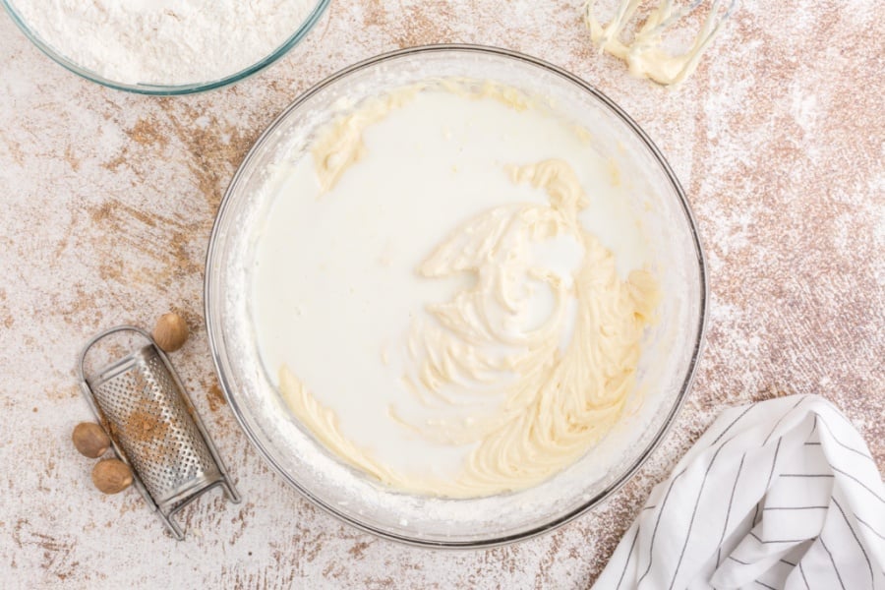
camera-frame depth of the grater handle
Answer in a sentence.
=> The grater handle is at a depth of 51.4 cm.
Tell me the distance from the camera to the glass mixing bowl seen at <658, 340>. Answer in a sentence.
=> From where the picture was taken, the glass mixing bowl seen at <658, 340> is about 50.0 cm away.
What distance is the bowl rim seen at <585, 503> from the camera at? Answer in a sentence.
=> From where the picture was taken, the bowl rim seen at <585, 503> is about 48.2 cm away.
